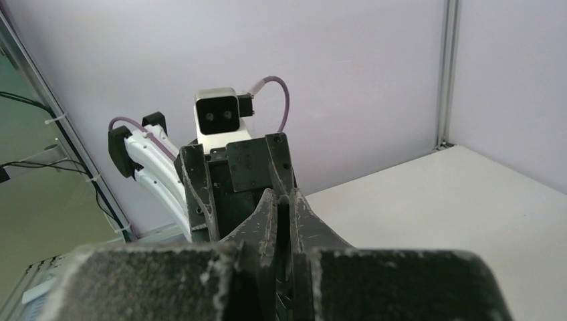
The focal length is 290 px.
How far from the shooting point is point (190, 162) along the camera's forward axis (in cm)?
25.5

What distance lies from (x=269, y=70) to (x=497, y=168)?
66.6cm

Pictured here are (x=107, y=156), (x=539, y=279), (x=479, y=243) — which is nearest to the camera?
(x=539, y=279)

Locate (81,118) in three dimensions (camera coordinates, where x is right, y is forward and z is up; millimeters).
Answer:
(-466, 649, 96)

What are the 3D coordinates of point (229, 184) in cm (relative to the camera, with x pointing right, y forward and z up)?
(-5.4, 27.3, -2.2)

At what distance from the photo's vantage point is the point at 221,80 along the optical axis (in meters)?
0.706

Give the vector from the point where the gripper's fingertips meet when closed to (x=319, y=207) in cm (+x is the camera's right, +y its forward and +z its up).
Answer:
(9.0, 62.3, -10.7)

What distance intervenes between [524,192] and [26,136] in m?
1.138

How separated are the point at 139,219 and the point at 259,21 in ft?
1.984

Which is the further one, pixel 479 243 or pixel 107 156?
pixel 107 156

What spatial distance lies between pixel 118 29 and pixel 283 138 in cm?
54.0

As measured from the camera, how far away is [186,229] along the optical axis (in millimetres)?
505

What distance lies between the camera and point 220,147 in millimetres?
293

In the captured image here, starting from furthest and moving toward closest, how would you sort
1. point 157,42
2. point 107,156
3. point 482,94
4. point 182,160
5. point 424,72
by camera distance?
1. point 424,72
2. point 482,94
3. point 107,156
4. point 157,42
5. point 182,160

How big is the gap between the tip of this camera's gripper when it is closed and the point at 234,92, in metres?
0.172

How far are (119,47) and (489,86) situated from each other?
3.005ft

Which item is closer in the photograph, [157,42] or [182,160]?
[182,160]

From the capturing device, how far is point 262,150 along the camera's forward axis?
279 mm

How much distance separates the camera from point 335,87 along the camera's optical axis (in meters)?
0.800

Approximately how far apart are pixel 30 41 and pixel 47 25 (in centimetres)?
4.7

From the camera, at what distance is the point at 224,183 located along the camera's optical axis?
0.896 feet

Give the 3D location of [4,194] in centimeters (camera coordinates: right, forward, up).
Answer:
(-98.3, 99.5, -11.7)

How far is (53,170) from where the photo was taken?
0.642 meters

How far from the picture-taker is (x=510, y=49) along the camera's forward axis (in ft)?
2.240

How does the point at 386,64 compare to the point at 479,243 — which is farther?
the point at 386,64

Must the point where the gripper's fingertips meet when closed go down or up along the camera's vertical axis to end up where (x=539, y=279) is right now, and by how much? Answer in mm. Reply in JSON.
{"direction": "down", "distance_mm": 190}

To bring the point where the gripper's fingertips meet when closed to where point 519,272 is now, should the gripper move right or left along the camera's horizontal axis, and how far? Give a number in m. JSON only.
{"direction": "right", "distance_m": 0.422}
